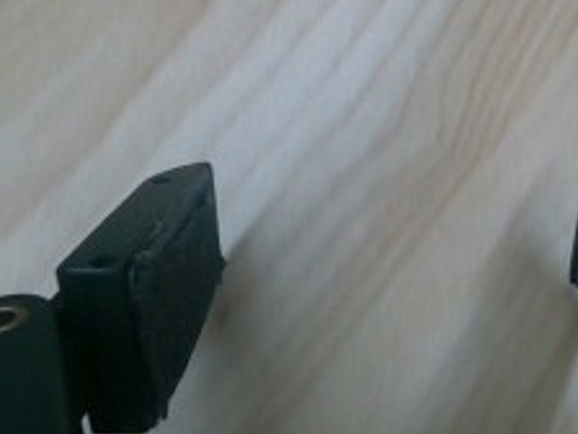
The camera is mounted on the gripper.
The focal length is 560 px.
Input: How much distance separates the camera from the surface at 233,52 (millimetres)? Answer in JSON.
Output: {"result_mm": 128}
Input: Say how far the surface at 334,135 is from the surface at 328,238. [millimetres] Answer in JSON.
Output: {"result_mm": 23}
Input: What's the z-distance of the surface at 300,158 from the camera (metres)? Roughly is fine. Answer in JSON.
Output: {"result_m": 0.12}
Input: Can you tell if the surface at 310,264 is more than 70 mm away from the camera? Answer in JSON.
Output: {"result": true}
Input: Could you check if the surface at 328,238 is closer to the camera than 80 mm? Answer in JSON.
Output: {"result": false}
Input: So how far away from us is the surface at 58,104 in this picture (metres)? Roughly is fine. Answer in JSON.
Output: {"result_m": 0.13}
